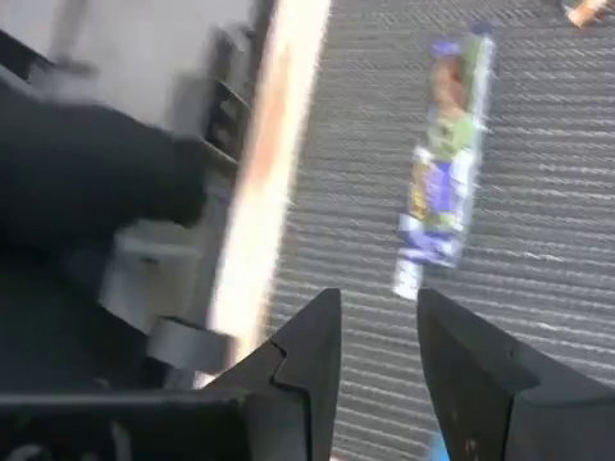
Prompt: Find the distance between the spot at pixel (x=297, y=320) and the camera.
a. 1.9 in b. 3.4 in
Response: b

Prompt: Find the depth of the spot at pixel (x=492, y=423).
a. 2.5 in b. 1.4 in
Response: a

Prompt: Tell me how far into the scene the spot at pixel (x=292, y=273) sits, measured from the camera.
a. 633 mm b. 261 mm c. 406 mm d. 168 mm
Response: b

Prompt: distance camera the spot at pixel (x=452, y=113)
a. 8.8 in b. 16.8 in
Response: a

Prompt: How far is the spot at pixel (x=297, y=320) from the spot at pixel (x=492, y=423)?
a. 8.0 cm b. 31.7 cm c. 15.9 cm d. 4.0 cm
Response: d

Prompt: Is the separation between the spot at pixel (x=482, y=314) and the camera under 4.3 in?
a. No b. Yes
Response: a

